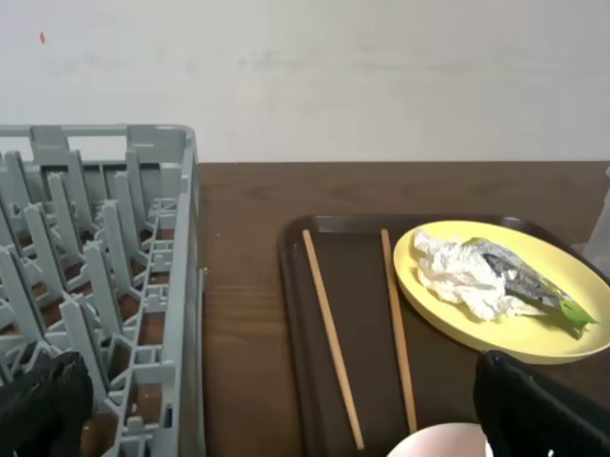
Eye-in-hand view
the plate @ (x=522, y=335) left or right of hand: right
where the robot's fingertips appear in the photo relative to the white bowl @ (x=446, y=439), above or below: above
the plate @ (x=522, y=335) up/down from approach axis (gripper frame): down 14.9 cm
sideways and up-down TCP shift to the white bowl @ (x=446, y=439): right 8.6 cm, down 11.6 cm
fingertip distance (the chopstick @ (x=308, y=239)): 33.8 cm
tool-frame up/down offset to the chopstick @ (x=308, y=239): down 12.7 cm
